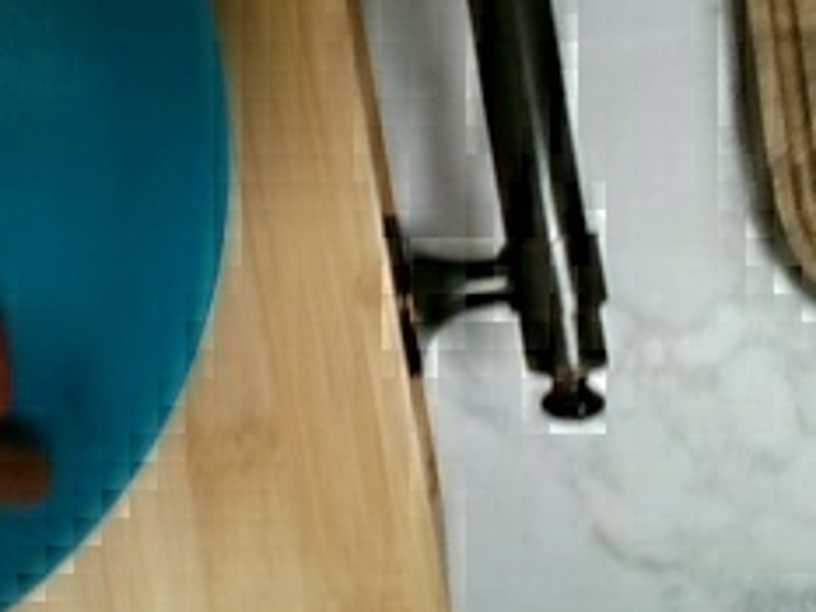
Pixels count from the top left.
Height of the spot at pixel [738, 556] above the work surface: 0.0cm.
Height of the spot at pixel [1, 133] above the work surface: 13.3cm.
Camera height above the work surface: 36.6cm.
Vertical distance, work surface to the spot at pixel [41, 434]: 14.2cm.
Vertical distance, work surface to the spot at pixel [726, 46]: 0.0cm.
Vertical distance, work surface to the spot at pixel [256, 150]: 13.0cm.
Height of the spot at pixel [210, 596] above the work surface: 13.0cm.
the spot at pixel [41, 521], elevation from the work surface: 15.0cm.
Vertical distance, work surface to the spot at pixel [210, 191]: 15.2cm.
